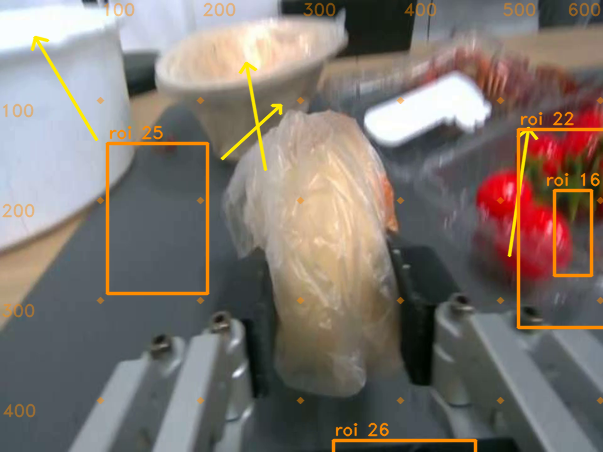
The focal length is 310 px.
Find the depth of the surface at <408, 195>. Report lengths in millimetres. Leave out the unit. 216
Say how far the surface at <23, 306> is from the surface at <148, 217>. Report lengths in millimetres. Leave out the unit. 78
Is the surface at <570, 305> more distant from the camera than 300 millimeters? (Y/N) N
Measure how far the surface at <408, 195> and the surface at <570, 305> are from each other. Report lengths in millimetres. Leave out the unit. 100
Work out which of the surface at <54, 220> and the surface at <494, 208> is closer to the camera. surface at <494, 208>
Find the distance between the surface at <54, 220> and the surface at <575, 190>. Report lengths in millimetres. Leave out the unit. 340
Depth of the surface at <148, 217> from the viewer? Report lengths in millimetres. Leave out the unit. 218
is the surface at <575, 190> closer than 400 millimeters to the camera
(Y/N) Y
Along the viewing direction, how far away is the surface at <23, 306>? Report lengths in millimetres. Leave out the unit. 165
